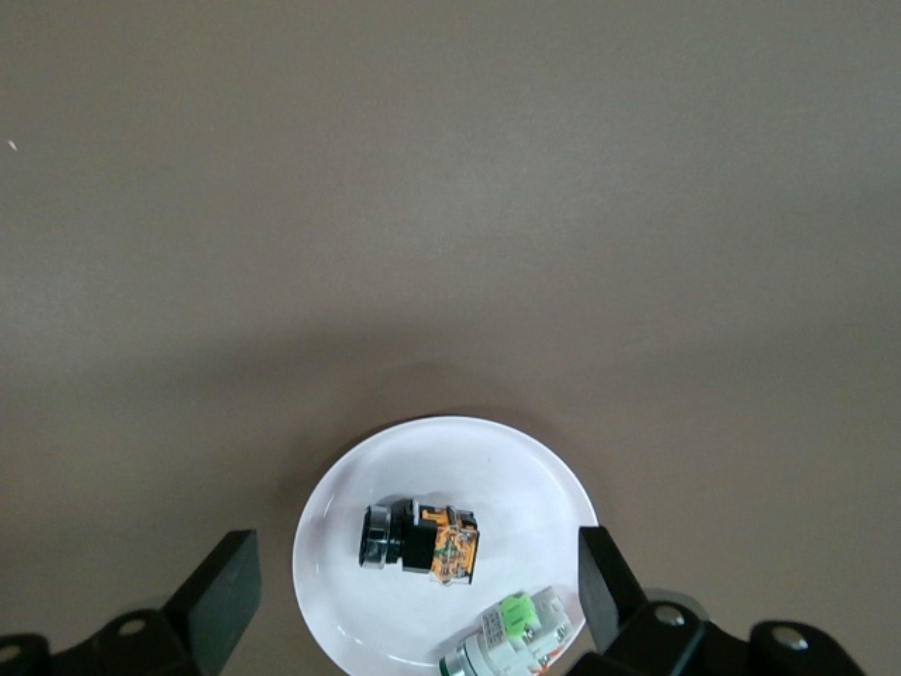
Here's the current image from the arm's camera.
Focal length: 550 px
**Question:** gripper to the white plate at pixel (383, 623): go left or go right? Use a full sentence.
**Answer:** In the photo, the white plate at pixel (383, 623) is found to the left of the gripper.

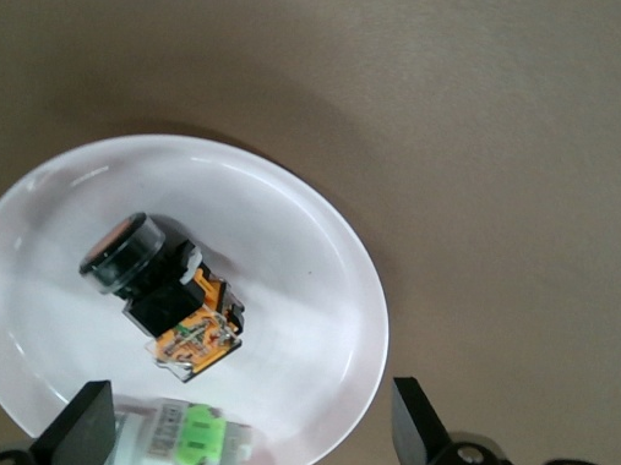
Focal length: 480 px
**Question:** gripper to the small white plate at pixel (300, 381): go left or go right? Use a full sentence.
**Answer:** In the photo, the small white plate at pixel (300, 381) is found to the right of the gripper.

